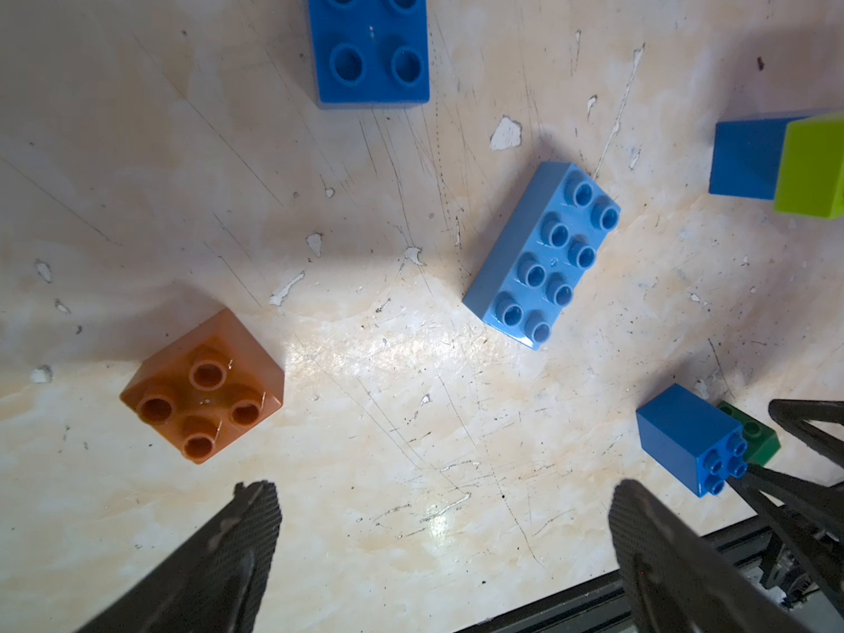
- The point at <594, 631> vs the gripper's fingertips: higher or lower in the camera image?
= lower
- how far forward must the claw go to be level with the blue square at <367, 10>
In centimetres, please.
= 5.5
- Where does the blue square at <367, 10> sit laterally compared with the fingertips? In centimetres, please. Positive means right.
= -1.9
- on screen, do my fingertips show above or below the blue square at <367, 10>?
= below
